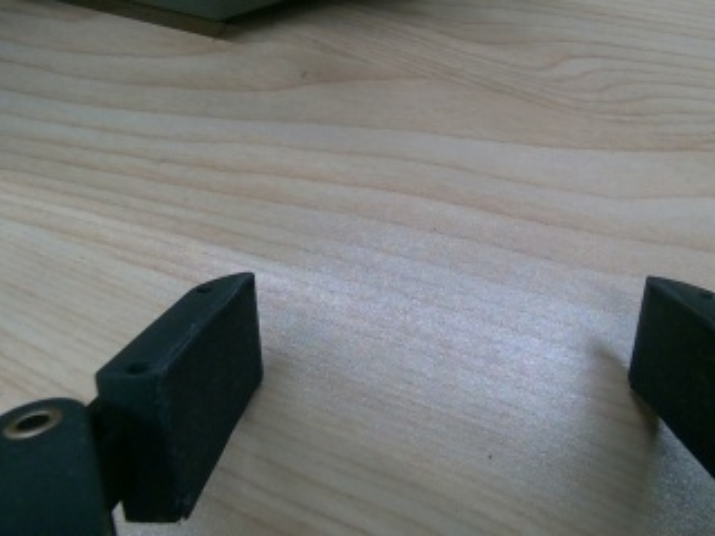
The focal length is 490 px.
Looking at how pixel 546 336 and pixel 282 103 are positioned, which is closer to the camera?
pixel 546 336

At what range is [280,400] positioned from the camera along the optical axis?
0.441 ft

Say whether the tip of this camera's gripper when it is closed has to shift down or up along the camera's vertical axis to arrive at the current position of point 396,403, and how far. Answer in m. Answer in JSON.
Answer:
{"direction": "down", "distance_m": 0.031}

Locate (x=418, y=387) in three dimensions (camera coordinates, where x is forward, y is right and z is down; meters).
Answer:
(0.136, 0.017, 0.034)

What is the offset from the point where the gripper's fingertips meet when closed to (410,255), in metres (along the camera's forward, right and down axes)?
(0.046, -0.002, -0.010)

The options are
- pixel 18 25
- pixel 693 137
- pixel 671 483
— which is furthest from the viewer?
pixel 18 25

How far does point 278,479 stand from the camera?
0.419ft

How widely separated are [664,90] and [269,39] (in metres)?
0.17

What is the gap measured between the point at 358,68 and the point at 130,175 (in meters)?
0.10

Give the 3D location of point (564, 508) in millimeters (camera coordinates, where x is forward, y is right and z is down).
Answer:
(116, 51, 60)

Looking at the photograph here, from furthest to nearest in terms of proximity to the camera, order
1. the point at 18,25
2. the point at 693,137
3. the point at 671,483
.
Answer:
the point at 18,25
the point at 693,137
the point at 671,483

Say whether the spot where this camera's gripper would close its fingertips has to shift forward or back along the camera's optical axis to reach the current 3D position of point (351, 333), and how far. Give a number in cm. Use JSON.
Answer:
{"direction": "forward", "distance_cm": 3.5}

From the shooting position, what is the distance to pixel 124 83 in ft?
0.71

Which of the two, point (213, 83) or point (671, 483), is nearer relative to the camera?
point (671, 483)

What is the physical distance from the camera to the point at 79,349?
0.15 m

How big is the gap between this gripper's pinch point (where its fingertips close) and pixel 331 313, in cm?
4.8

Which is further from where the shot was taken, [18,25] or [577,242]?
[18,25]

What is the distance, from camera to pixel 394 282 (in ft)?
0.50

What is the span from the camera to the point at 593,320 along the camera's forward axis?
0.14m

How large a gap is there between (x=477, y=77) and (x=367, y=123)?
52 mm

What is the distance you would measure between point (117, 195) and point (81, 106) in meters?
0.06

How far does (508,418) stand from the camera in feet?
0.42

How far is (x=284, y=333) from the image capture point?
14.4 cm

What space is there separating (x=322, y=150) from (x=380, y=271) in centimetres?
5.8

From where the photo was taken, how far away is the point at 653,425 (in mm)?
122

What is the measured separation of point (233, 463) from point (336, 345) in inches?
1.63

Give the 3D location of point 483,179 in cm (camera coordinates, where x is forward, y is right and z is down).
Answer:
(17.0, 4.5, -3.1)
